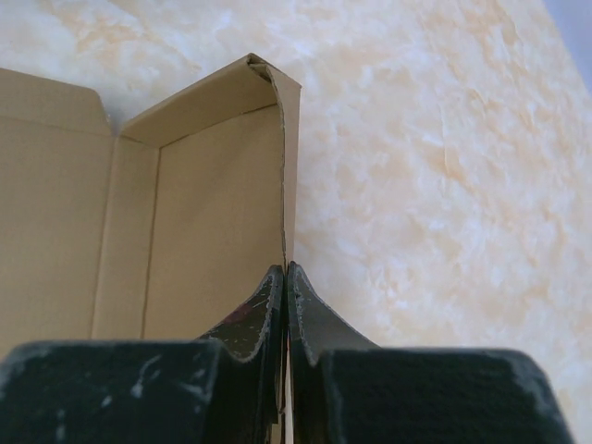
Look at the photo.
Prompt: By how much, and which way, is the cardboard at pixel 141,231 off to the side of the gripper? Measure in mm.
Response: 97 mm to the left, approximately.

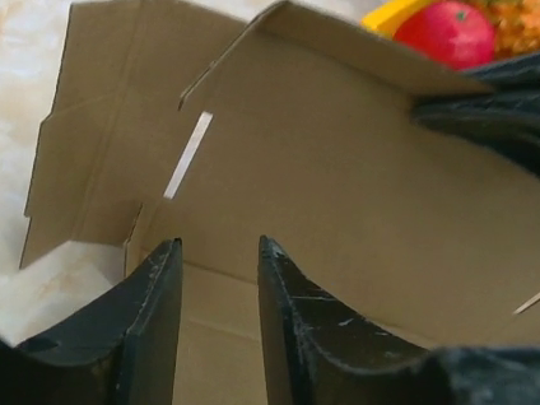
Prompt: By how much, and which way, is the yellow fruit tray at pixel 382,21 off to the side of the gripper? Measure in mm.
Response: 114 mm to the right, approximately.

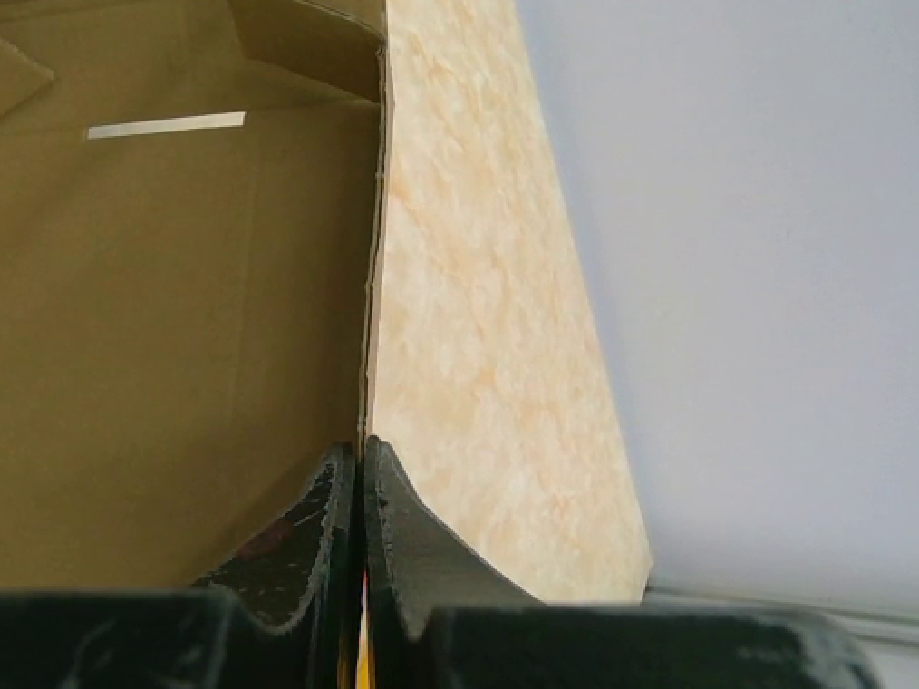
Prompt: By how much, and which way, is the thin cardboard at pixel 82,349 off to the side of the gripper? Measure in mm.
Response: 71 mm to the left, approximately.

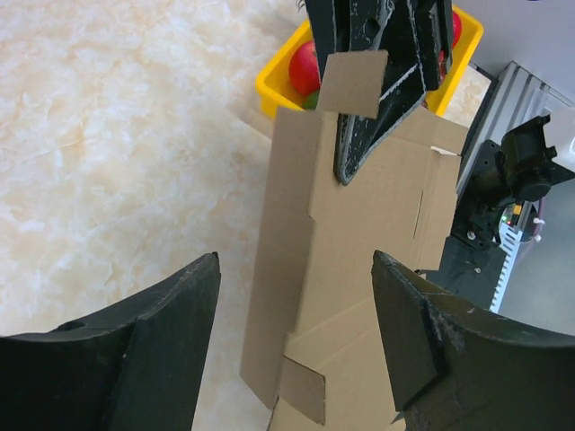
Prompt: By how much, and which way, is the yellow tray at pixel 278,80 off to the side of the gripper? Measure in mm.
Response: 24 mm to the left, approximately.

